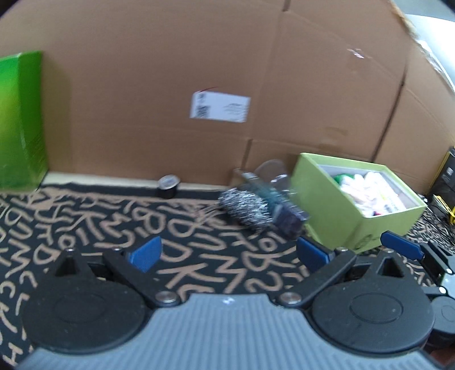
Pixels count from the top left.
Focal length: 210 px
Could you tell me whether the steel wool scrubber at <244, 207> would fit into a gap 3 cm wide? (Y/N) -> N
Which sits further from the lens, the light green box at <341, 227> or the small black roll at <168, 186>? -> The small black roll
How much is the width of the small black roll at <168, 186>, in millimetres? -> Around 30 mm
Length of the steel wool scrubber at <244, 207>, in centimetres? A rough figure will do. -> Around 8 cm
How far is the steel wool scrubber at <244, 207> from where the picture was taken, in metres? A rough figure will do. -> Around 0.28 m
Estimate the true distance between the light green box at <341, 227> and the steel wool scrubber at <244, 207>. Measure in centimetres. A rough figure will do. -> Around 14 cm
